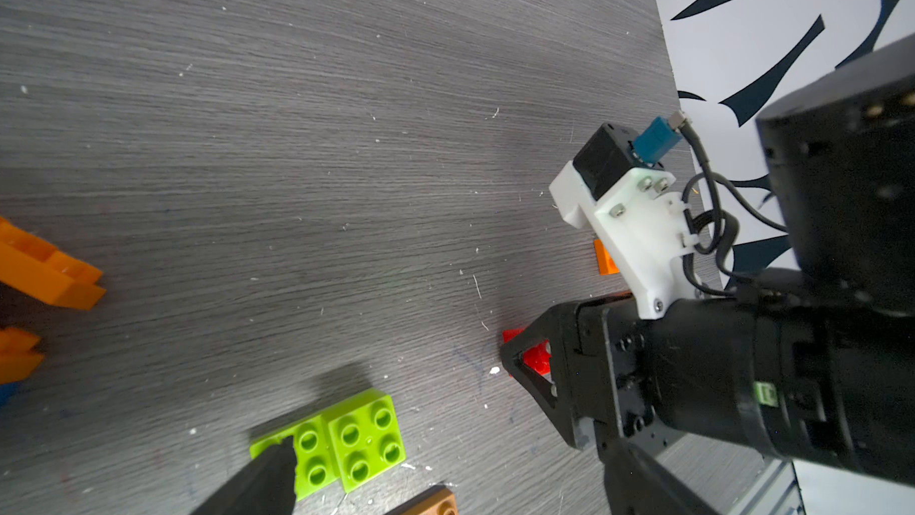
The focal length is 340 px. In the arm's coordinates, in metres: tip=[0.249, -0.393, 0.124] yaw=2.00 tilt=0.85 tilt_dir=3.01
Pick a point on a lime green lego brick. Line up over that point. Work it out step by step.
Lime green lego brick: pixel (361, 419)
Spot straight below the gripper: (360, 422)
Gap right in the picture ≈ 0.000 m
Gap up in the picture ≈ 0.001 m
Picture right, in the arm's axes = (cos(yaw), sin(yaw)) = (cos(2.00), sin(2.00)) = (-0.416, 0.909)
Picture up, in the arm's axes = (-sin(yaw), cos(yaw)) = (-0.909, -0.416)
Move = gap right × picture right + gap up × picture up = 0.000 × (-0.416, 0.909) + 0.001 × (-0.909, -0.416) = (-0.001, 0.000) m
Target = tip + move = (0.249, -0.393) + (-0.001, 0.000) = (0.248, -0.393) m
Length of the move = √((-0.001)² + 0.000²) = 0.001 m
Already lined up (within 0.02 m)? 0.001 < 0.02, so yes
